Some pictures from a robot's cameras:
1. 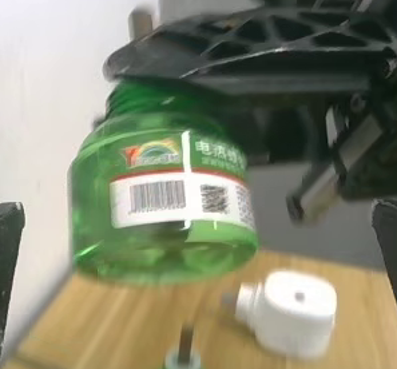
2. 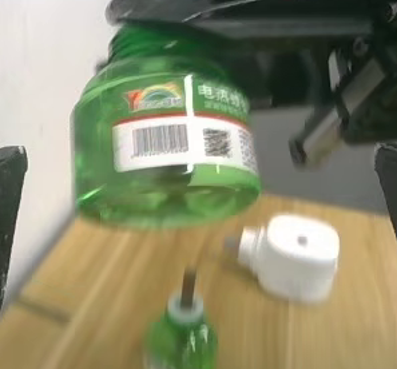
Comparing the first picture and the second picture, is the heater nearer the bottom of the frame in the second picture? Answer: no
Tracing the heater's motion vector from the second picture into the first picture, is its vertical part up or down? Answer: down
